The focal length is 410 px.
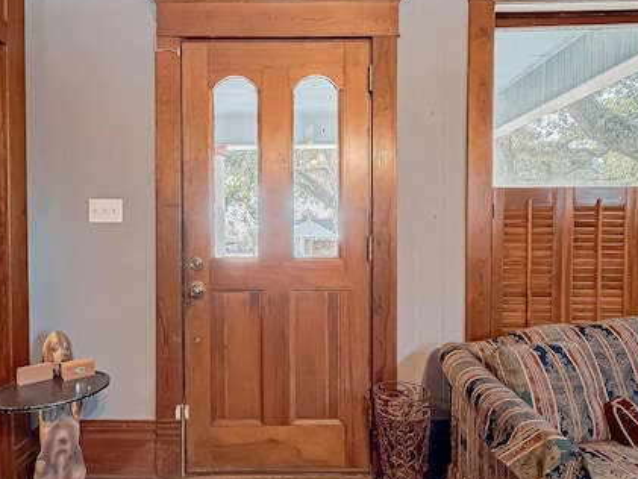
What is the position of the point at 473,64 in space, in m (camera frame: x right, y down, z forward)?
(0.70, -0.81, 2.04)

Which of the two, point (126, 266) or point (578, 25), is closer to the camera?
point (126, 266)

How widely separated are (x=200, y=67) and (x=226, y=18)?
246mm

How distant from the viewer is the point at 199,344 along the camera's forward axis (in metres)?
1.87

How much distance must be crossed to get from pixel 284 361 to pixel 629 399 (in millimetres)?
1337

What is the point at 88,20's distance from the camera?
1828 mm

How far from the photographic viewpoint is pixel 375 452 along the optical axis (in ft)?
6.34

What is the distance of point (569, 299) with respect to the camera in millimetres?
2066

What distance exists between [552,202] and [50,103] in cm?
238

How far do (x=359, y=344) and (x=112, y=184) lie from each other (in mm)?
1402

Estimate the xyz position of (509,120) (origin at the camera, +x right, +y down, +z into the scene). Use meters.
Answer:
(0.90, -0.57, 2.15)

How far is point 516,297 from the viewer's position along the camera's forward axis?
6.77 ft

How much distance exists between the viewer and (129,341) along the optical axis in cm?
184

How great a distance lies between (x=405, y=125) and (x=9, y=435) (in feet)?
7.24

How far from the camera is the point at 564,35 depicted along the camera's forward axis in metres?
2.19

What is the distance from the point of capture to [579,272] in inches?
81.6

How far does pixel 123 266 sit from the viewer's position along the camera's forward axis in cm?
184

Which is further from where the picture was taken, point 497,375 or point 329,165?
point 329,165

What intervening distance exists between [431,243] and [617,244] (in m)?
0.83

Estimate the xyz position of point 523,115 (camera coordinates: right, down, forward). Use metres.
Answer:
(0.97, -0.59, 2.15)
